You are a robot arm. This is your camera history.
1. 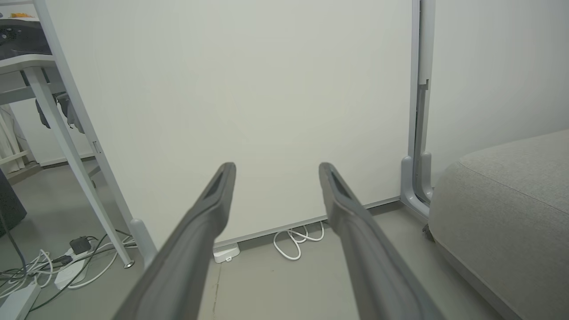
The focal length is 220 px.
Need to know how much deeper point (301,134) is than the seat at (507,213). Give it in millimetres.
~310 mm.
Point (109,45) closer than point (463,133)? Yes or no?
Yes.
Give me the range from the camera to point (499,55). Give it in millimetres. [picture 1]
~735 mm.
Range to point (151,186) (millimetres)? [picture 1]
~669 mm.
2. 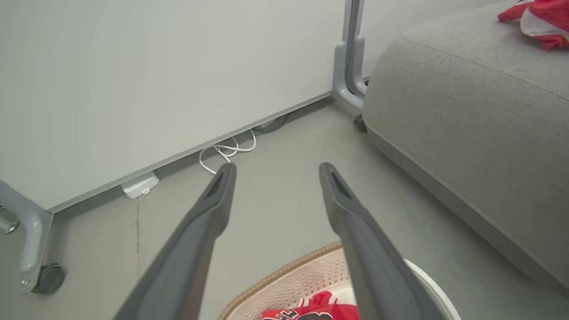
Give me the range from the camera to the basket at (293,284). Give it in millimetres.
~350 mm.
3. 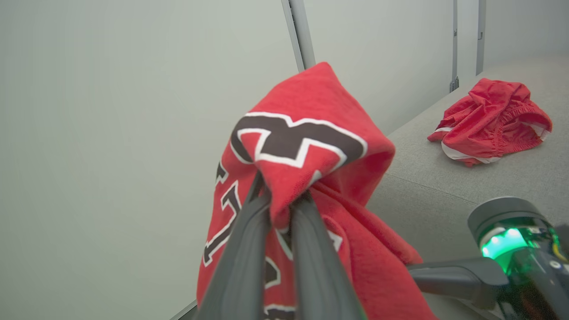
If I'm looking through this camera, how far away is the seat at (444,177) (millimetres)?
~428 mm.
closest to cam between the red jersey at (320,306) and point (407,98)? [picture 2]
The red jersey at (320,306).
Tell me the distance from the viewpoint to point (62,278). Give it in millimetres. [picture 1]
~792 mm.
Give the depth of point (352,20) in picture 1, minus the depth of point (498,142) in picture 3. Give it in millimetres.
232 mm.
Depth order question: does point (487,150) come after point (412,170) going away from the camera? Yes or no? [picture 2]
No.
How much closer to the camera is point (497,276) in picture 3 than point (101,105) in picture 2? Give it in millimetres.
365 mm.
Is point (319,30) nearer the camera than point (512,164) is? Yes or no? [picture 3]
No.
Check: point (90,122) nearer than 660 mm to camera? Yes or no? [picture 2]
Yes.
